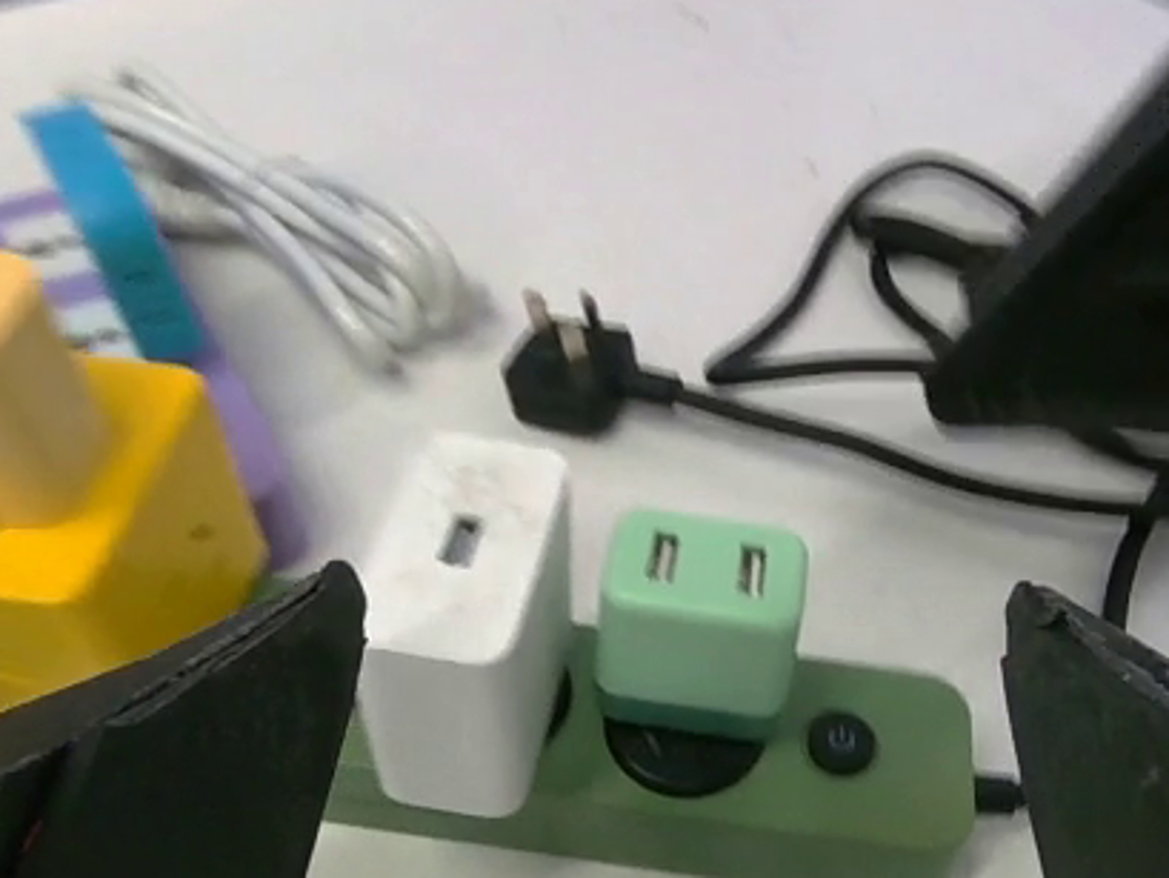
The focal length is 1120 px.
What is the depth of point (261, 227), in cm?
36.4
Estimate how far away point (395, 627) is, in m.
0.194
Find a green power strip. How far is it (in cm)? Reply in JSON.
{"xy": [878, 830], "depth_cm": 24.1}
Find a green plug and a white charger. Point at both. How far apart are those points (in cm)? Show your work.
Green plug: pixel (701, 622), depth ≈ 21.7 cm
White charger: pixel (464, 579), depth ≈ 20.3 cm
Offset in the image plane ≈ 4.4 cm
Depth offset = 21.7 − 20.3 = 1.4 cm
Straight-line distance = √(offset in the image plane² + depth offset²) = √(4.4² + 1.4²) = 4.6 cm
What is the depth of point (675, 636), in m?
0.220
